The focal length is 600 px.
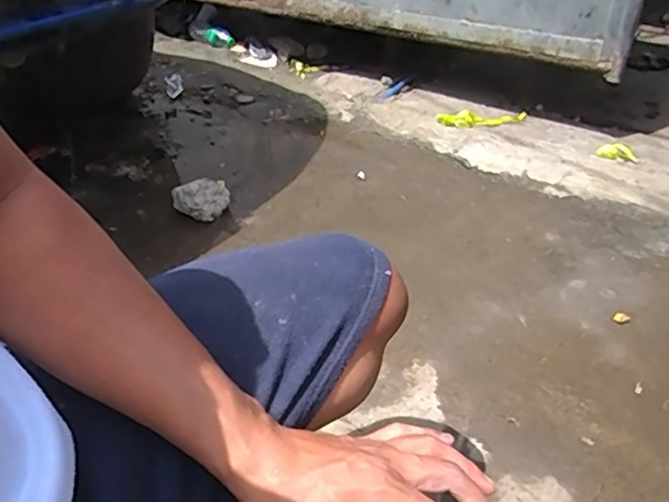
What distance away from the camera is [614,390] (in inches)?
35.71

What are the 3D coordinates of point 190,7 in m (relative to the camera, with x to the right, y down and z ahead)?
(-0.565, -0.955, 2.340)

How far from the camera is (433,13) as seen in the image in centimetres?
168.6

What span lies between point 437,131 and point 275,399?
4.218 ft

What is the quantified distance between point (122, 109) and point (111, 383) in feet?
5.175

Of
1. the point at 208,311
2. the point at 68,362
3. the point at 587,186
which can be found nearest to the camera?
the point at 68,362

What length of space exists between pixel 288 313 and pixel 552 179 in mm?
1140

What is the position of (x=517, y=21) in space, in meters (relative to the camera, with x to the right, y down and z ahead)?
(0.473, -0.593, 1.561)

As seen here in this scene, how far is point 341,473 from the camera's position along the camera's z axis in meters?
0.382

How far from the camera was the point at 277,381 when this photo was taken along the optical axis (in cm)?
45.6

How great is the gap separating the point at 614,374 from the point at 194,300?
28.78 inches

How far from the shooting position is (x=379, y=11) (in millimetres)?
1792

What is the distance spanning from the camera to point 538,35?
153.4cm

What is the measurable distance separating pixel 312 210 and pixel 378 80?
2.727 feet

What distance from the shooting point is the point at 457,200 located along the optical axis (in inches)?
55.05

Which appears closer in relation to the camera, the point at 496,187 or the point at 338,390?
the point at 338,390

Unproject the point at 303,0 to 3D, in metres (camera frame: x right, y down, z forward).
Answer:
(-0.099, -0.808, 1.932)

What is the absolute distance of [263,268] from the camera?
488mm

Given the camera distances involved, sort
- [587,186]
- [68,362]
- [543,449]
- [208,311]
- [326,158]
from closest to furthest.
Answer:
[68,362]
[208,311]
[543,449]
[587,186]
[326,158]

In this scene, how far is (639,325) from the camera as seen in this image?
1.018 m

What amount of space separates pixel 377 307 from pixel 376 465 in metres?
0.148

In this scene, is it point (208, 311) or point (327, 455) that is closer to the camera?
point (327, 455)

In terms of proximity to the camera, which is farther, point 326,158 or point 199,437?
point 326,158
